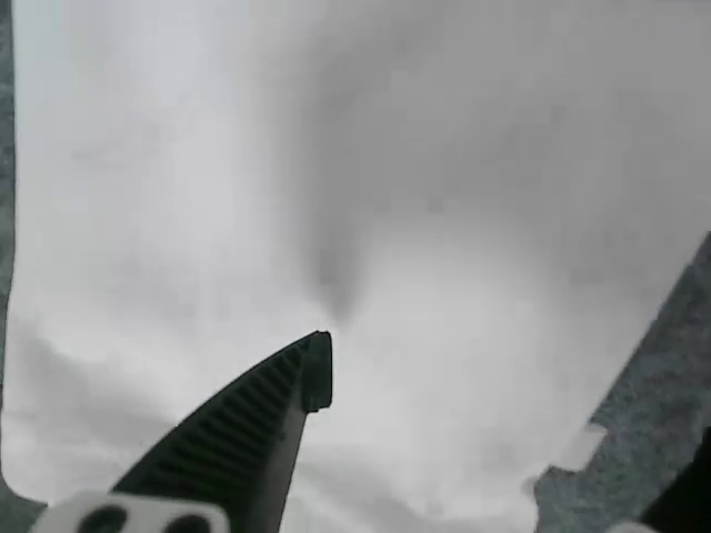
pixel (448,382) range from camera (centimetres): 16
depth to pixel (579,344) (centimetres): 15
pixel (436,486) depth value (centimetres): 18
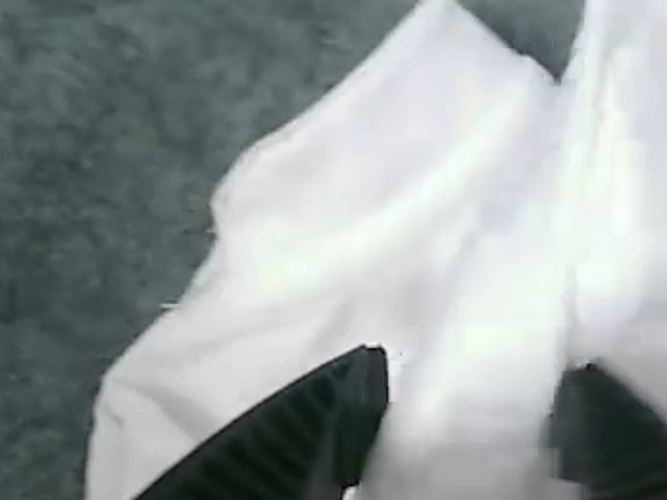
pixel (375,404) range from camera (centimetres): 12
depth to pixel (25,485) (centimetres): 18
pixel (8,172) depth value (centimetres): 17
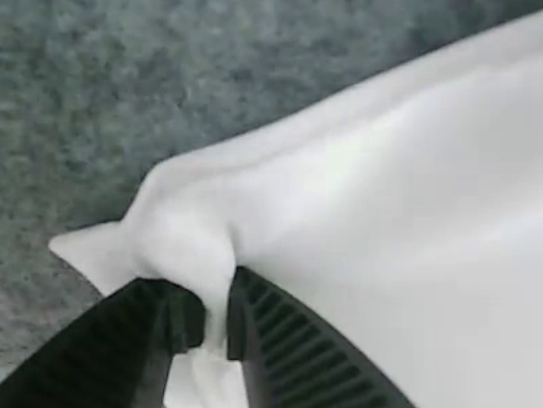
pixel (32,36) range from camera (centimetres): 9
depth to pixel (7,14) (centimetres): 9
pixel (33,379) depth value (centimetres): 9
